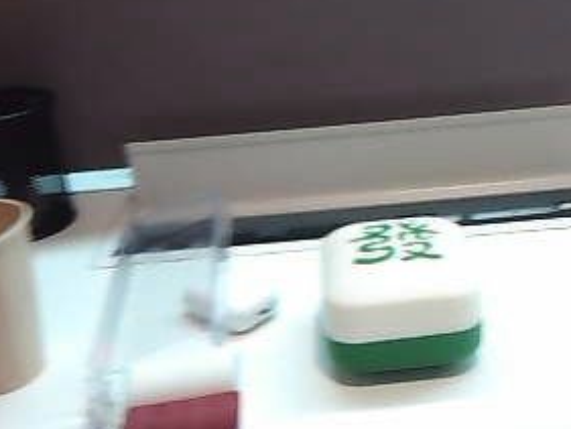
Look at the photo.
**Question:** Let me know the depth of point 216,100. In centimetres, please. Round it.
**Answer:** ~76 centimetres

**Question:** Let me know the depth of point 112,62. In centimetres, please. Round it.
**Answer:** ~75 centimetres

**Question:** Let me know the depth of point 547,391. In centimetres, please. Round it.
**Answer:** ~47 centimetres

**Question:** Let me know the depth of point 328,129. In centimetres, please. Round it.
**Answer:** ~73 centimetres

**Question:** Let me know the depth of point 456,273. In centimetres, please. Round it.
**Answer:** ~48 centimetres

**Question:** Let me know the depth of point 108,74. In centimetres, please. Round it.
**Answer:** ~75 centimetres

